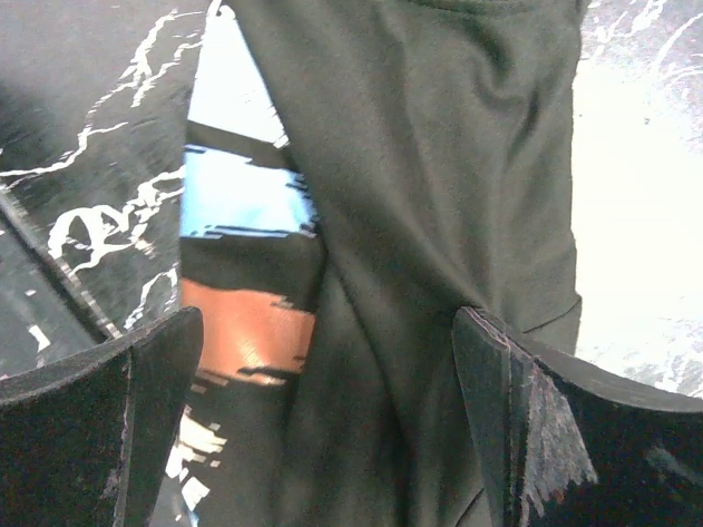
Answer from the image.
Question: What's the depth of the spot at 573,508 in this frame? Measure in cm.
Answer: 7.6 cm.

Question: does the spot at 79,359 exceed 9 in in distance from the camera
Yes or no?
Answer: No.

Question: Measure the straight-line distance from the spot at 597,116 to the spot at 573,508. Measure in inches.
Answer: 7.2 in.

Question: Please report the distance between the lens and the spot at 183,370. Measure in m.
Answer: 0.129 m.

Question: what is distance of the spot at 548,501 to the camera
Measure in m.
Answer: 0.083 m.

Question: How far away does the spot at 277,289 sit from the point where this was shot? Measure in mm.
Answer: 166 mm.

